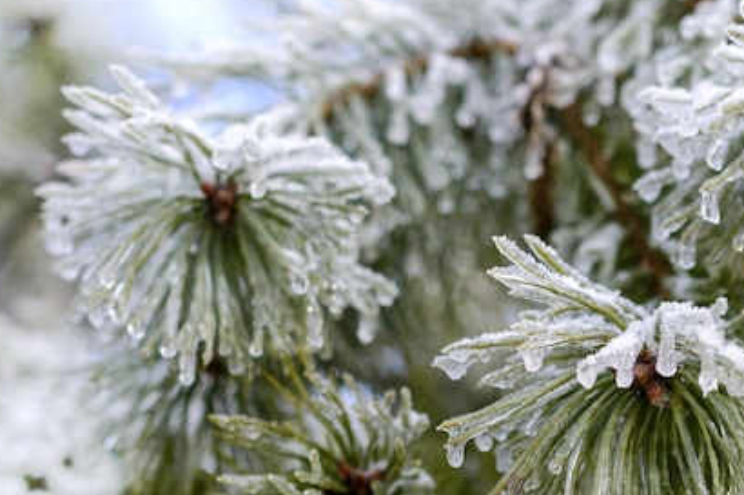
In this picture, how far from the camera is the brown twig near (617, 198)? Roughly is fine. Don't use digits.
thirty-eight centimetres

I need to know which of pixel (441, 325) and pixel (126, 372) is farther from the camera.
pixel (441, 325)

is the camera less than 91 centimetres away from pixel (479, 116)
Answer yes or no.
yes

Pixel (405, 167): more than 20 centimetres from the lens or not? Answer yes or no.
yes

